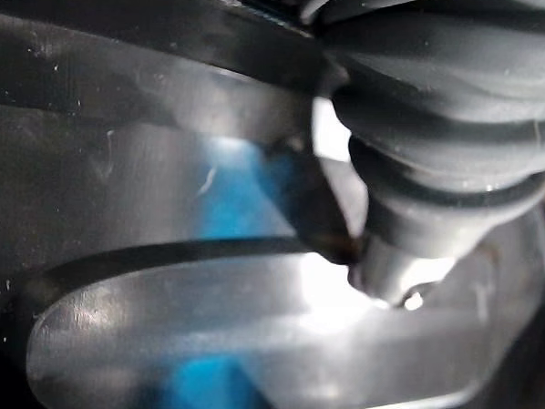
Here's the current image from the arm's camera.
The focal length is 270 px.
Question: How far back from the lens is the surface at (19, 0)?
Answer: 8.0 centimeters from the camera.

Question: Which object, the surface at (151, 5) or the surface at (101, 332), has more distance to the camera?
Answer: Farther: the surface at (101, 332)

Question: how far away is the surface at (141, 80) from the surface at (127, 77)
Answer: Approximately 0.4 centimeters.

